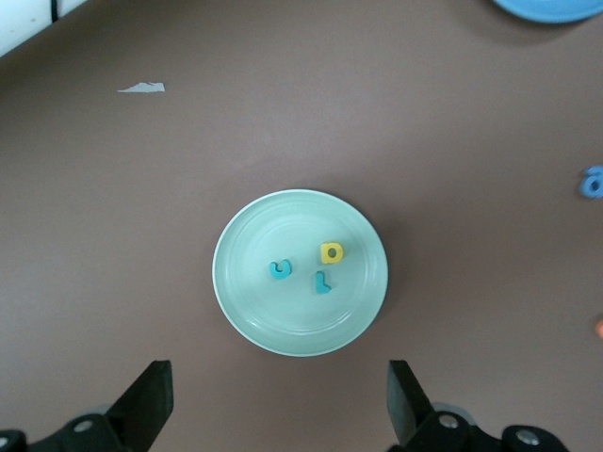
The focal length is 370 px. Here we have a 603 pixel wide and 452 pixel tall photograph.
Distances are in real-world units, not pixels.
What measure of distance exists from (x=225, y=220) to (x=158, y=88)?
0.543 feet

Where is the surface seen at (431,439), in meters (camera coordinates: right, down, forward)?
(0.034, 0.056, 0.097)

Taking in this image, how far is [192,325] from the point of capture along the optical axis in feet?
1.500

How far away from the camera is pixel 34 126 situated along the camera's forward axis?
41.9 cm

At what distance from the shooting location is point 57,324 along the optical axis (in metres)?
0.465

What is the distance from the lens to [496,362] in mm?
448

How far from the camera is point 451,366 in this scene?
0.452 meters

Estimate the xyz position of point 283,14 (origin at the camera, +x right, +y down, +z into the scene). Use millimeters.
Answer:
(-23, -229, 385)

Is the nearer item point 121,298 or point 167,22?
point 167,22

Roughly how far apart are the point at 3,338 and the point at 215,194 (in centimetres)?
34.5

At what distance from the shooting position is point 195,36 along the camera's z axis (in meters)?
0.393

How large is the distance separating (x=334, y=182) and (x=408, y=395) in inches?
12.46

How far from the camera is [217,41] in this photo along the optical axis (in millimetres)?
393

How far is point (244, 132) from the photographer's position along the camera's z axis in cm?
41.1

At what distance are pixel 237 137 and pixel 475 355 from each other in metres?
0.388

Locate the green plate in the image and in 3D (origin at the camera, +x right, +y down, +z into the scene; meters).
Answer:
[273,315], at (-0.037, 0.103, 0.441)

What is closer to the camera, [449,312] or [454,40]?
[454,40]

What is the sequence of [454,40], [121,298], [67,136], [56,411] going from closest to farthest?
[454,40]
[67,136]
[121,298]
[56,411]
